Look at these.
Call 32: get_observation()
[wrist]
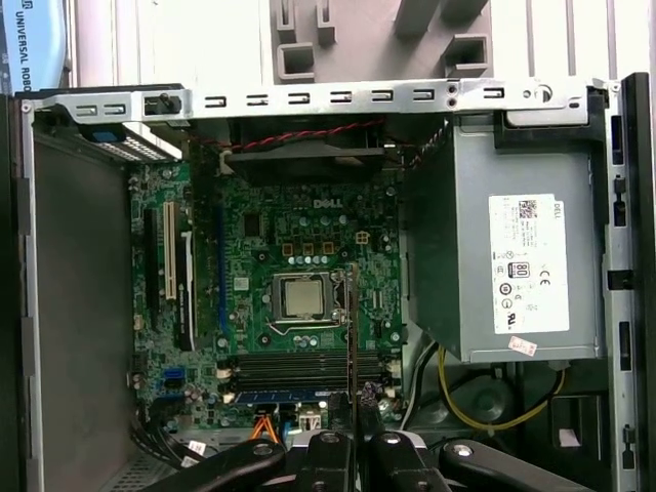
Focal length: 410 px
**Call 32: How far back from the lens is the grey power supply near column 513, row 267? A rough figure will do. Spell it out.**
Twenty-three centimetres

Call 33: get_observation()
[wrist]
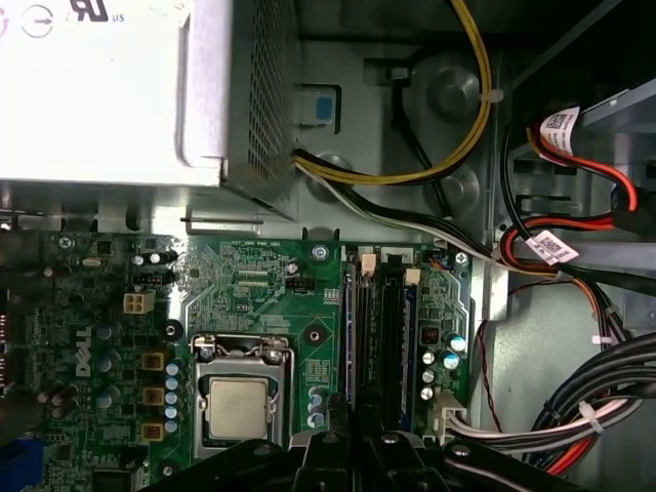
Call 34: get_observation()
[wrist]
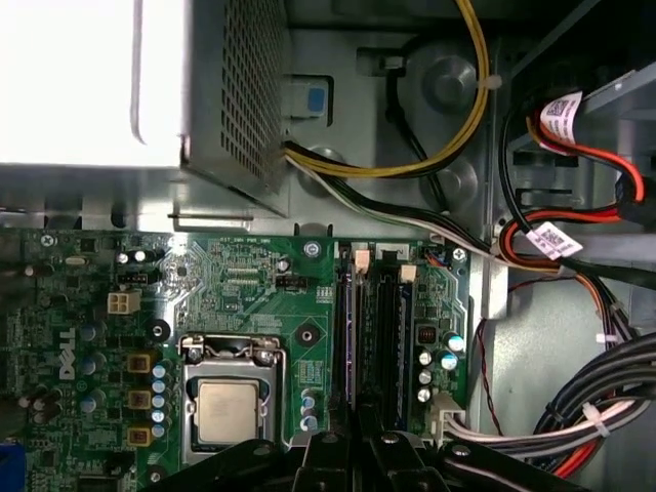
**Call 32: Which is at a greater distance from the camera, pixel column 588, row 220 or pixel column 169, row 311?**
Pixel column 169, row 311

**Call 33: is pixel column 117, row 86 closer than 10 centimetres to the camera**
Yes

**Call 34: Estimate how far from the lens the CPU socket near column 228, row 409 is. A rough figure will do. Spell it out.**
Twenty centimetres

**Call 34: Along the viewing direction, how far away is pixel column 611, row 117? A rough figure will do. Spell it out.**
Fourteen centimetres

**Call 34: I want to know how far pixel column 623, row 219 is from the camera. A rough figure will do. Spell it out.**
Thirteen centimetres

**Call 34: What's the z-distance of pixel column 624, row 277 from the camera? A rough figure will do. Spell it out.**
Fourteen centimetres

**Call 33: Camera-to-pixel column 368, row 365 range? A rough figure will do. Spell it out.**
Twenty centimetres

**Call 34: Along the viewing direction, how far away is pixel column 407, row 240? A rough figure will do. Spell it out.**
Twenty centimetres

